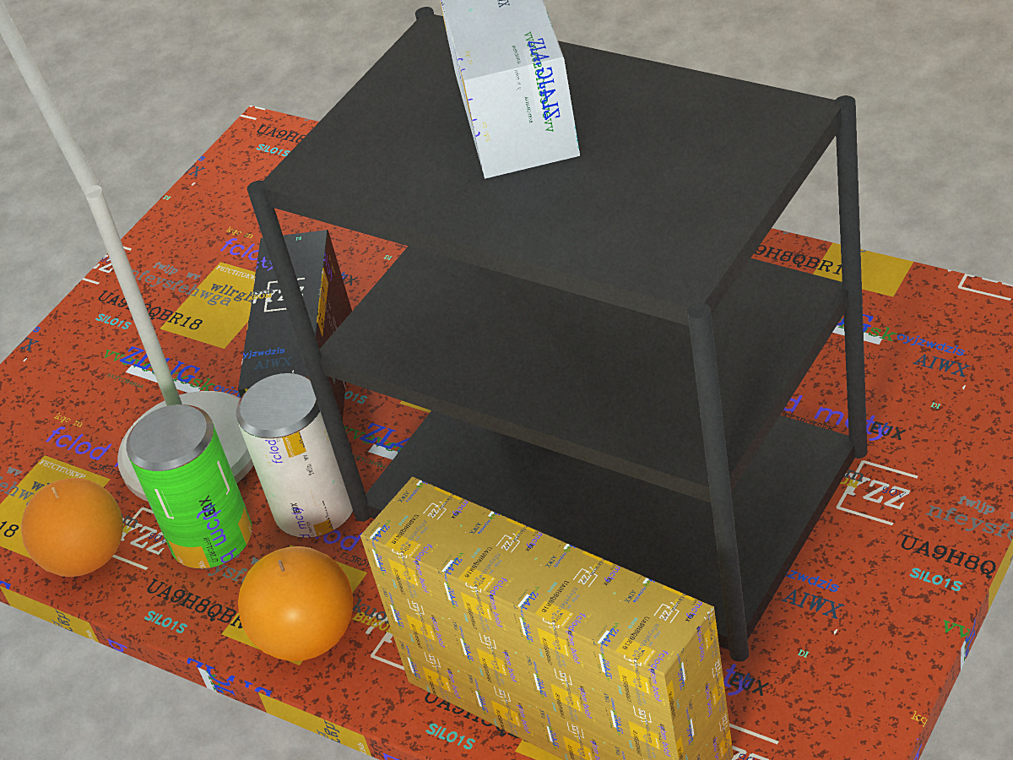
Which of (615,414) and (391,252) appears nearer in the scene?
(615,414)

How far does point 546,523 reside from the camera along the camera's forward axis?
1.392 meters

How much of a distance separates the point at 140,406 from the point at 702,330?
2.163ft

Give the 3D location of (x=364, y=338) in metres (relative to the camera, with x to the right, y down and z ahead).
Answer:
(-0.102, -0.030, 1.333)

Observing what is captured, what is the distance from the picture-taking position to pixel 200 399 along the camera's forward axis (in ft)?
5.065

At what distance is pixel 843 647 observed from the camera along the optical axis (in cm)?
129.0

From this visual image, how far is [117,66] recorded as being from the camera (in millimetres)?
3527

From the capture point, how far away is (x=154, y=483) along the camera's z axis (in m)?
1.363

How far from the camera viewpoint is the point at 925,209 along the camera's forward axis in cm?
288.4

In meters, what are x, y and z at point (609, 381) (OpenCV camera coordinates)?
(0.070, 0.001, 1.264)

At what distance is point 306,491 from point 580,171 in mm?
367

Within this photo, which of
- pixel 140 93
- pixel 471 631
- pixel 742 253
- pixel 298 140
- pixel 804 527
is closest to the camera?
pixel 742 253

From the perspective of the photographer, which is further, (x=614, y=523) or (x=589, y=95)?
(x=614, y=523)

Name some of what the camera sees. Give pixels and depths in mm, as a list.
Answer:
- can [293, 455]: 1370 mm

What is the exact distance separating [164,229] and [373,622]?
0.537 metres

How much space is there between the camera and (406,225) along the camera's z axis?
1.165m

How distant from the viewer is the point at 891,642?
4.222 ft

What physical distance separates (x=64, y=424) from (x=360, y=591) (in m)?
0.342
